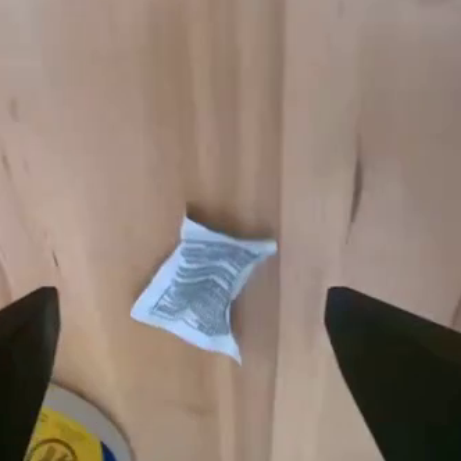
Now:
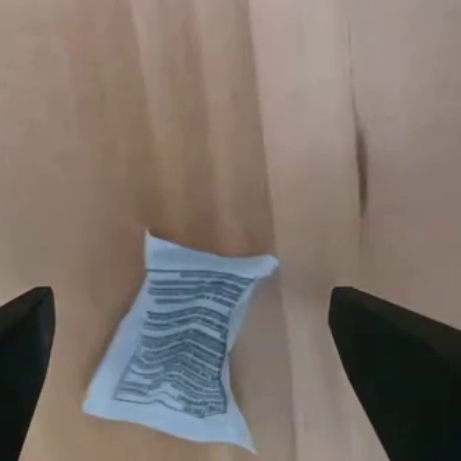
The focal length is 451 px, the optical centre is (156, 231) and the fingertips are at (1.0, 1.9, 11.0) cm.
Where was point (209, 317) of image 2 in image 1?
[224, 274]
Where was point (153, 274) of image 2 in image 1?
[185, 243]
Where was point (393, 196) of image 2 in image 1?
[379, 213]
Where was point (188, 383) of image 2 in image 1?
[202, 313]
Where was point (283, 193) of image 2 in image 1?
[291, 199]
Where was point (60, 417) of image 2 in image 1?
[114, 313]
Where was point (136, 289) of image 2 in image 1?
[173, 248]
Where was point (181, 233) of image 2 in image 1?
[210, 217]
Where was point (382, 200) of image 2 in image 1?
[369, 217]
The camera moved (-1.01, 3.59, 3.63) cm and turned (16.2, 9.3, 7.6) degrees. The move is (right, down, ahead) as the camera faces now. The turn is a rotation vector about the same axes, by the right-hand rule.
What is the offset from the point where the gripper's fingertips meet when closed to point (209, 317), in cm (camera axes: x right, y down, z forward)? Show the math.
In image 1: (224, 274)
Lens distortion: small
With the camera's turn undone = (224, 274) rotated by (-16.2, -9.3, -7.6) degrees = (166, 403)
Disparity in y = 403 − 317 = 86 px
Pixels from centre = 403 − 231 = 172 px
Depth = (focal length × move down − pixels from centre × move ahead) ÷ disparity = (451 × 3.59 − 172 × 3.63) ÷ 86 = (1619.09 − 624.36) ÷ 86 = 994.73 ÷ 86 = 11.6 cm
Right of the camera = (x − centre x) × depth ÷ focal length = (209 − 156) × 11.6 ÷ 451 = 1.4 cm
Down from the camera = (y − centre y) × depth ÷ focal length = (317 − 231) × 11.6 ÷ 451 = 2.2 cm
From the fingertips = (right, down, depth) − fingertips = (1.4, 2.2, 11.6) − (1.0, 1.9, 11.0) = (0.4, 0.3, 0.6) cm
Between the fingers? maybe
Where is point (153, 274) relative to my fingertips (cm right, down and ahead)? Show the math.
In image 1: (185, 243)
Lens distortion: small
With the camera's turn undone = (185, 243) rotated by (-16.2, -9.3, -7.6) degrees = (121, 376)
Disparity in y = 376 − 274 = 102 px
Pixels from centre = 376 − 231 = 145 px
Depth = (focal length × move down − pixels from centre × move ahead) ÷ disparity = (451 × 3.59 − 145 × 3.63) ÷ 102 = (1619.09 − 526.35) ÷ 102 = 1092.74 ÷ 102 = 10.7 cm
Right of the camera = (x − centre x) × depth ÷ focal length = (153 − 156) × 10.7 ÷ 451 = -0.1 cm
Down from the camera = (y − centre y) × depth ÷ focal length = (274 − 231) × 10.7 ÷ 451 = 1.0 cm
From the fingertips = (right, down, depth) − fingertips = (-0.1, 1.0, 10.7) − (1.0, 1.9, 11.0) = (-1.1, -0.9, -0.3) cm
Between the fingers? yes
